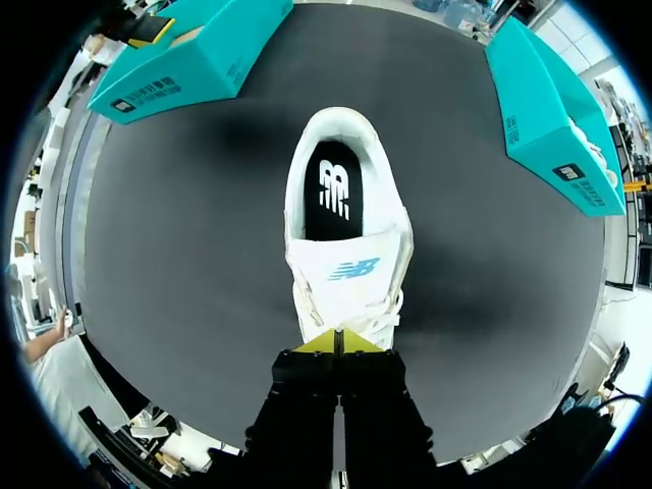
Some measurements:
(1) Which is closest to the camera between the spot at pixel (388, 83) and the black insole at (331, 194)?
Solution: The black insole at (331, 194).
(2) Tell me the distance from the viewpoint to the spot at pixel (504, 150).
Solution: Approx. 23.8 centimetres.
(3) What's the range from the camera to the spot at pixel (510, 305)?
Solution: Approx. 25.3 centimetres.
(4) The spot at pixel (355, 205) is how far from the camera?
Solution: Approx. 20.8 centimetres.
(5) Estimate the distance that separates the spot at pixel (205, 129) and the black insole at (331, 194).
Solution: Approx. 23.4 centimetres.
